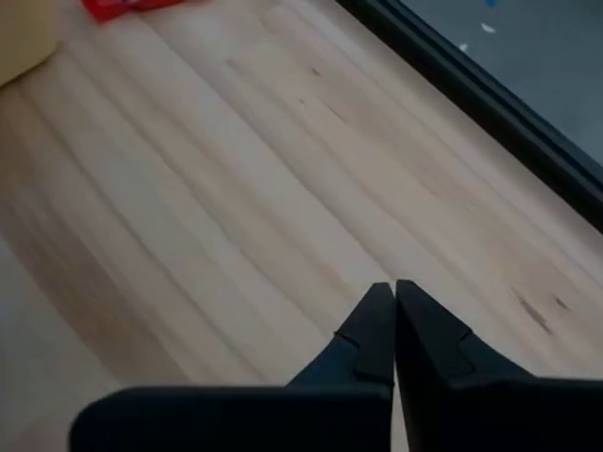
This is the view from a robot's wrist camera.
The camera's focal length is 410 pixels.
**Question:** Give the depth of pixel 273,170 relative to the camera. Report lengths in inches.
**Answer:** Maybe 10.1 in.

**Question:** Which one is closer to the lens, pixel 357,146 or pixel 117,304, in this image?
**Answer:** The nearer one is pixel 117,304.

**Question:** Pixel 32,353 vs pixel 459,116: is the first one farther from the camera?
**Answer:** No.

**Question:** For this image, is pixel 29,219 less than 20 in away from the camera?
**Answer:** Yes.

**Question:** In this picture, how far from the camera is pixel 5,210 in inches?
**Answer:** Looks like 9.3 in.

**Question:** Between pixel 273,170 and pixel 117,304, how far is it in inches?
**Answer:** roughly 4.5 in

